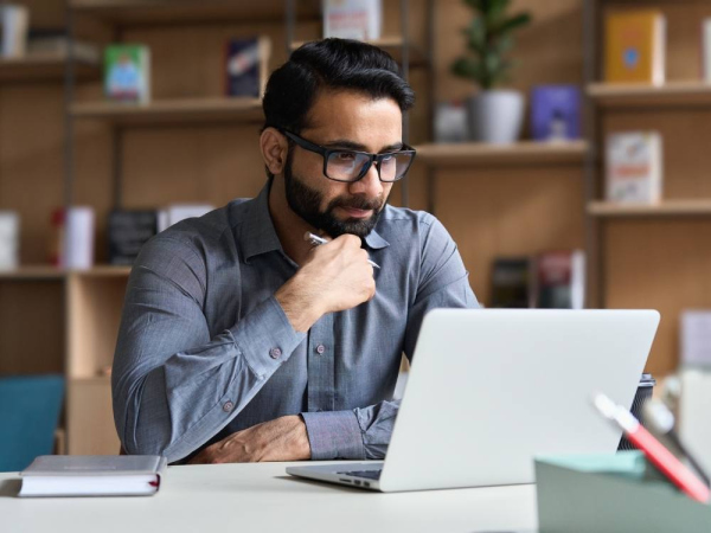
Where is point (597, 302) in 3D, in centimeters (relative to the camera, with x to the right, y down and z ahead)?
(81, 12, 350)

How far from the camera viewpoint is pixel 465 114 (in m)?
3.43

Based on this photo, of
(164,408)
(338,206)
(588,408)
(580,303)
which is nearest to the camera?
(588,408)

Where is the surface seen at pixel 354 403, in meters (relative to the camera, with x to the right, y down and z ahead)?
(0.00, 0.24, 1.83)

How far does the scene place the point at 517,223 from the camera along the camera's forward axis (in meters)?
3.55

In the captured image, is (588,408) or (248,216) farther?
(248,216)

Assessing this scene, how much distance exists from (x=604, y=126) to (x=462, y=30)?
58cm

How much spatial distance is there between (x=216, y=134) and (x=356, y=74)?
6.47ft

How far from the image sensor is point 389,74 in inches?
73.0

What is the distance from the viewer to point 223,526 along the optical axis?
101 cm

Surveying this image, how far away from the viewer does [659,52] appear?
3322mm

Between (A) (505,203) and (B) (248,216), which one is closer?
(B) (248,216)

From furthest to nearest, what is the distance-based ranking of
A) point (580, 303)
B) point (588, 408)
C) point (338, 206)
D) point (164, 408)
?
1. point (580, 303)
2. point (338, 206)
3. point (164, 408)
4. point (588, 408)

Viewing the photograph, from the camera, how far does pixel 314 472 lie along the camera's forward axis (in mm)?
1261

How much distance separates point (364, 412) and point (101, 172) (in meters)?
2.45

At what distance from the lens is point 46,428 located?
8.30 ft

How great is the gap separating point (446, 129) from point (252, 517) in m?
2.56

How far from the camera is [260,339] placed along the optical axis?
1.59m

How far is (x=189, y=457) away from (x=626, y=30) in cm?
228

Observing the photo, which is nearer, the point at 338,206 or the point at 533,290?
the point at 338,206

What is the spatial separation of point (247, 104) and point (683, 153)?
4.72 ft

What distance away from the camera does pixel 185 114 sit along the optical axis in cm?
357

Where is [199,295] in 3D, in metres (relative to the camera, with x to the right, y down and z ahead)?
(-0.26, 0.05, 1.77)
